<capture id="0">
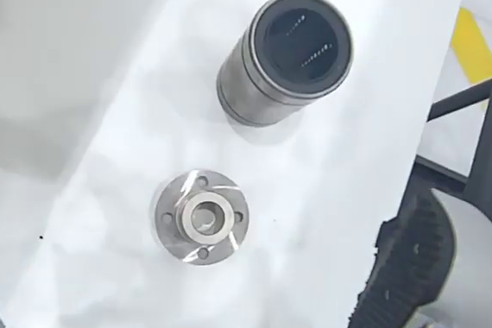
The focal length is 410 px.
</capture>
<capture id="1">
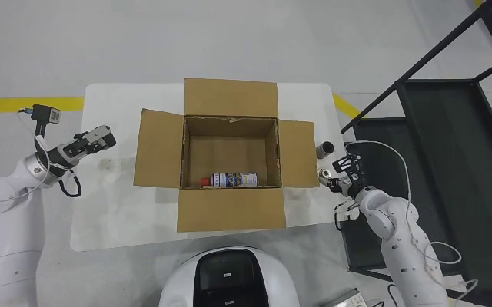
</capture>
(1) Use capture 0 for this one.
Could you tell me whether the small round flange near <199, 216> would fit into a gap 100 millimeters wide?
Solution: yes
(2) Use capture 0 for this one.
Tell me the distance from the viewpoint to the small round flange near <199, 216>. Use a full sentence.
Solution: The range from the camera to the small round flange near <199, 216> is 246 millimeters.
